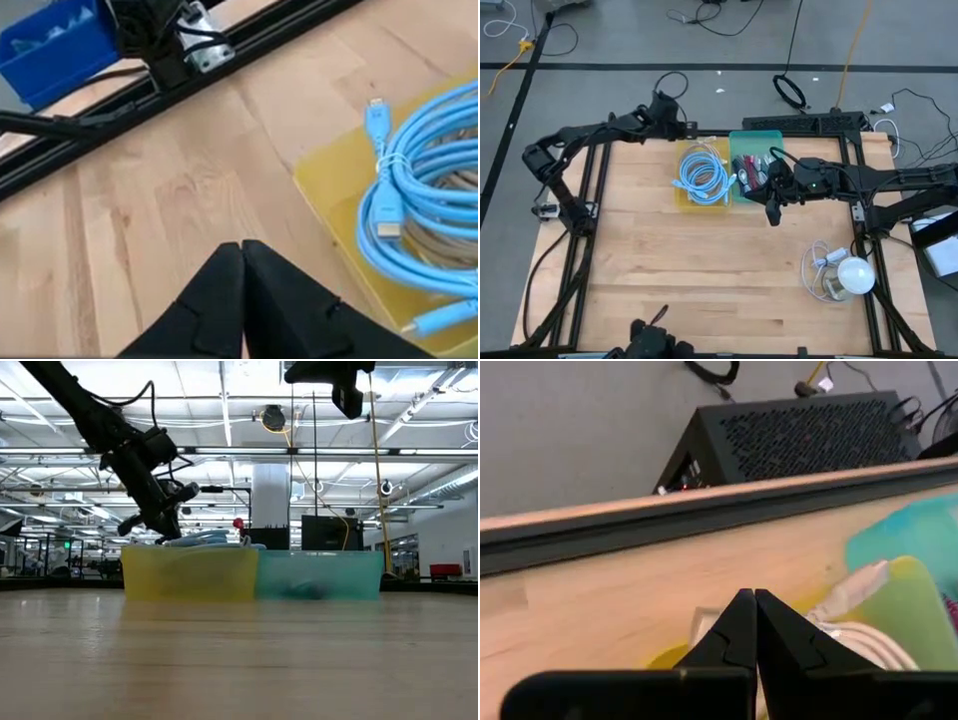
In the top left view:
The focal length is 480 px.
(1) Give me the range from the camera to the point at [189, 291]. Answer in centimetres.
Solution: It's about 7.7 cm away.
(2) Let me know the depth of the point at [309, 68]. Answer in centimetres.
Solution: Depth: 58.2 cm.
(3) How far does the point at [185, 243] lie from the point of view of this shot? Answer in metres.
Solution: The camera is 0.477 m from the point at [185, 243].
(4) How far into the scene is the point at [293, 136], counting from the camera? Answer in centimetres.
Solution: Roughly 51.9 cm from the viewpoint.
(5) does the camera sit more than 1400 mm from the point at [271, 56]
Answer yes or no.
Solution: No.
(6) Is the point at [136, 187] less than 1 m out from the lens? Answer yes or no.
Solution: Yes.
